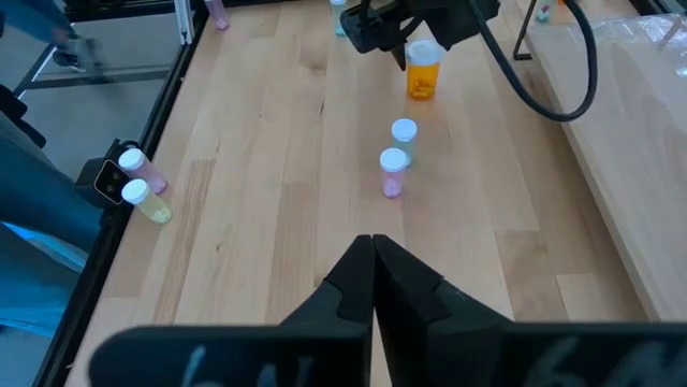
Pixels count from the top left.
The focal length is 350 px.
| the white round cap at <136, 189> lateral offset from jaws | 9in left |
| depth at the white round cap at <136, 189> | 14in |
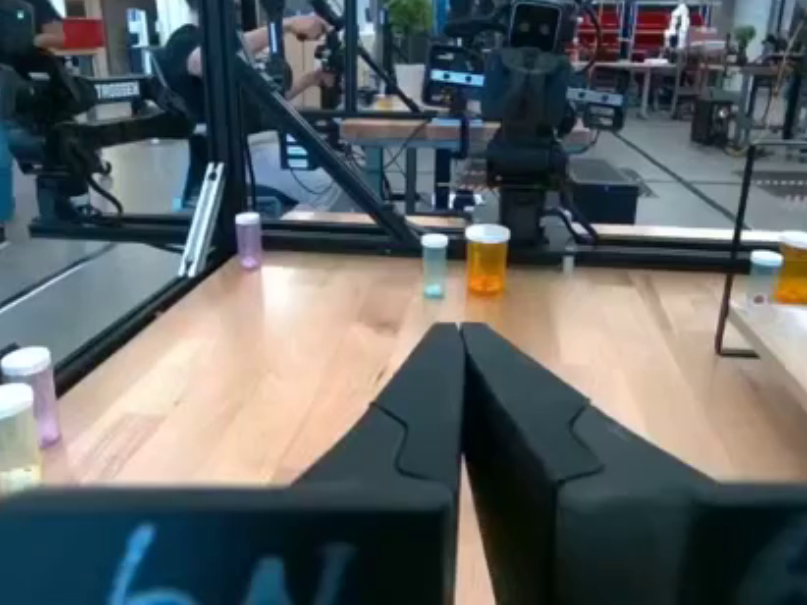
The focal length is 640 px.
| the white round cap at <4, 399> lateral offset from jaws | 9in left |
| depth at the white round cap at <4, 399> | 14in |
